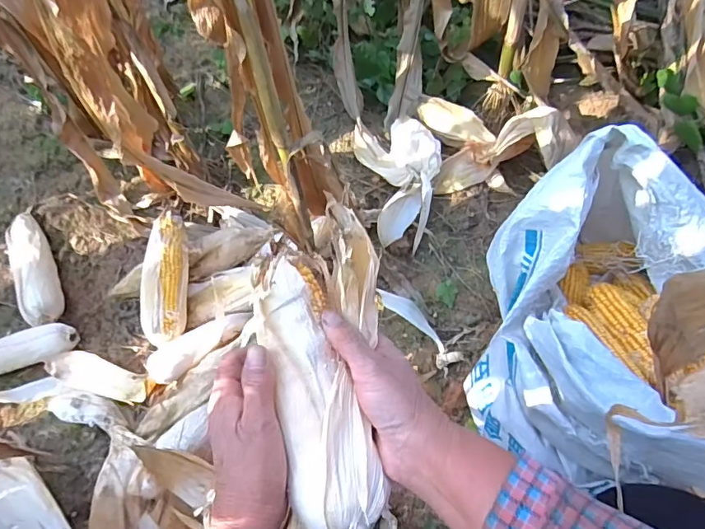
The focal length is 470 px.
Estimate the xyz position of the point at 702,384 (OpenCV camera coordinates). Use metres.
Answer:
(0.185, 0.063, 0.241)

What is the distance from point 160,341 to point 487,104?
2.725 feet

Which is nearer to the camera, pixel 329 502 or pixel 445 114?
pixel 329 502

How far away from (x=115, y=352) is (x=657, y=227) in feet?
2.90

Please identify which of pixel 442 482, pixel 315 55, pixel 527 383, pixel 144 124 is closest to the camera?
pixel 442 482

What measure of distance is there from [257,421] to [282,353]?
47 mm

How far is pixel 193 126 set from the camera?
1.11 m

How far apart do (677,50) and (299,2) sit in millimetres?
913

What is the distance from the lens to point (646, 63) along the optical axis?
1.00 metres

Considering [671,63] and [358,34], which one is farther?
[358,34]

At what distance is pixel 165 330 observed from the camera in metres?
0.77

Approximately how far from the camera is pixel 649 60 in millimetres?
989

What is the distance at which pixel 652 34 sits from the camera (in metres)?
0.93

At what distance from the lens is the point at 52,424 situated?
32.14 inches

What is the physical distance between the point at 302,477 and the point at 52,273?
2.605 ft

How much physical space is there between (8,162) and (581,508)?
128.8cm

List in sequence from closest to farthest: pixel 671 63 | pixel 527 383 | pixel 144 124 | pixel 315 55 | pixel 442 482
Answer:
pixel 442 482
pixel 527 383
pixel 144 124
pixel 671 63
pixel 315 55

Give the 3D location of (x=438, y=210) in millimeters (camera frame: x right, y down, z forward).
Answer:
(172, -107, 929)

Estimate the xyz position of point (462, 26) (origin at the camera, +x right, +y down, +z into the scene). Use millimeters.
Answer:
(282, -607, 1191)

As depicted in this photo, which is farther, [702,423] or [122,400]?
[122,400]

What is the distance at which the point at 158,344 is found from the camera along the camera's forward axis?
773mm

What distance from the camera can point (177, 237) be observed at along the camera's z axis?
80.8cm

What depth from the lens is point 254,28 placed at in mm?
450
